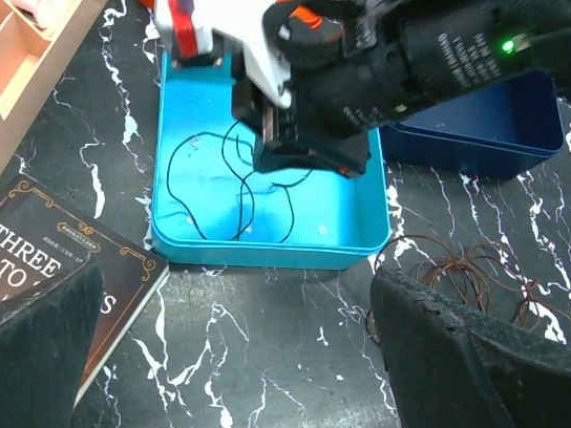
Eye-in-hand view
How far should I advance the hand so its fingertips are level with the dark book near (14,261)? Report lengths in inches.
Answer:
Something like 4 in.
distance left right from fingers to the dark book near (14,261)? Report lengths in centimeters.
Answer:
Roughly 17 cm left for the dark book near (14,261).
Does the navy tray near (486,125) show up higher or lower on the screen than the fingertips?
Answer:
In the picture, the navy tray near (486,125) appears higher than the fingertips.
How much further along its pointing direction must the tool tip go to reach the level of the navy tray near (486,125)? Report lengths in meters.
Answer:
0.30 m or so.
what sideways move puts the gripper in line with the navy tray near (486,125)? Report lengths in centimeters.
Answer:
It comes to 26 cm right.
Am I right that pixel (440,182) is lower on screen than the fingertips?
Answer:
No.
